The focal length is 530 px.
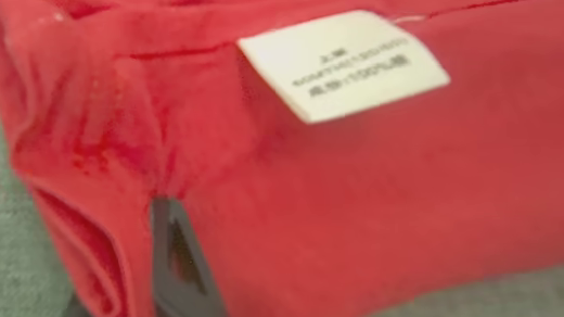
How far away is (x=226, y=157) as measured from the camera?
0.360 feet

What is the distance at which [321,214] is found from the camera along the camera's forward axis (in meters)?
0.112

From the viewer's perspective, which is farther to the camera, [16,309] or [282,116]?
[282,116]

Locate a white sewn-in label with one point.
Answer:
[343,63]

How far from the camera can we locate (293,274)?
10.4 cm

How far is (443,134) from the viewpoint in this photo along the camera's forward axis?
12.9 cm

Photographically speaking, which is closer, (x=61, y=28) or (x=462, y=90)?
(x=61, y=28)

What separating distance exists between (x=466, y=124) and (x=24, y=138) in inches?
3.81

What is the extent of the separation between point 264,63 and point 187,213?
4.1cm

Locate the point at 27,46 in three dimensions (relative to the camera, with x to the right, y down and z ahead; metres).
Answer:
(-0.048, -0.022, 0.096)

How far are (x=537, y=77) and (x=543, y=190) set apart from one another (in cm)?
2.9

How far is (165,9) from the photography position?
12.2 cm

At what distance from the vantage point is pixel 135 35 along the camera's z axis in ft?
0.379

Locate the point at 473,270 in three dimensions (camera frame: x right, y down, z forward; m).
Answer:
(0.038, 0.023, 0.118)

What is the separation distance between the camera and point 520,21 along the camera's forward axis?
0.150 m

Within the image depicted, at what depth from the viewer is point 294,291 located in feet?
0.334

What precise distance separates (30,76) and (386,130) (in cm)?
7.6

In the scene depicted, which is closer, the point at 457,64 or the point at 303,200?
the point at 303,200
